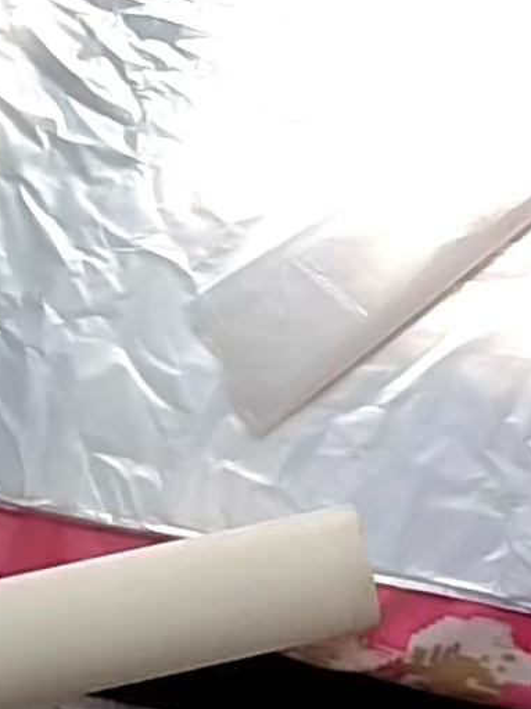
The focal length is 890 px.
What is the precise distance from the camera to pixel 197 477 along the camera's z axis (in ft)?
1.182

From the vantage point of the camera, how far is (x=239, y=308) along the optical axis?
1.186ft

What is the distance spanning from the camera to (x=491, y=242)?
0.361 metres

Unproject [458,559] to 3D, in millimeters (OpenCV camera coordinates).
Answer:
(78, 82, 372)

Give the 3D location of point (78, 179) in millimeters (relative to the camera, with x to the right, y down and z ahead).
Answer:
(-76, -71, 358)

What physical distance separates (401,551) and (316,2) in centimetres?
23.0

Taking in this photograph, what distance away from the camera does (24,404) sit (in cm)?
35.3

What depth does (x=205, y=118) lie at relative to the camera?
36.2 centimetres

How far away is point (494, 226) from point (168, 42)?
0.154m

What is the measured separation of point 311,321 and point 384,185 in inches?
2.49

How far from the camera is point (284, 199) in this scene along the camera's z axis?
0.362m

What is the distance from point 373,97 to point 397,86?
0.011 metres

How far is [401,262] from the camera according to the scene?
0.356 m

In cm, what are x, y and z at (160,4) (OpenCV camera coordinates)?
(-4.4, -14.5, 35.8)

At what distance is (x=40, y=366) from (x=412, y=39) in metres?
0.205

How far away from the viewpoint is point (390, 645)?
0.373 metres

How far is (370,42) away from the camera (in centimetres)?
36.8

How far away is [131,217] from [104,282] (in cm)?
2.8
